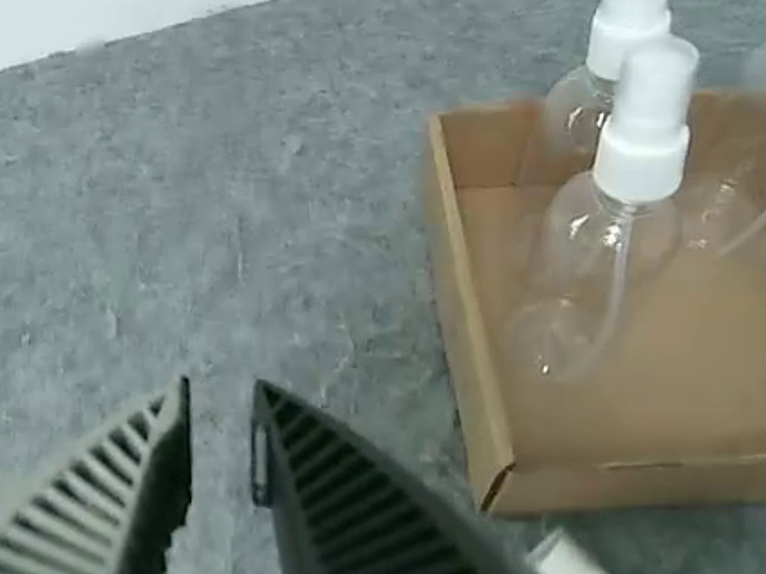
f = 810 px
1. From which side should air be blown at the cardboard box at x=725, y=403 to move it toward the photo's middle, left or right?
right
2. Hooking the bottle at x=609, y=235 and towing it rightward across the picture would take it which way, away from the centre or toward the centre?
away from the centre
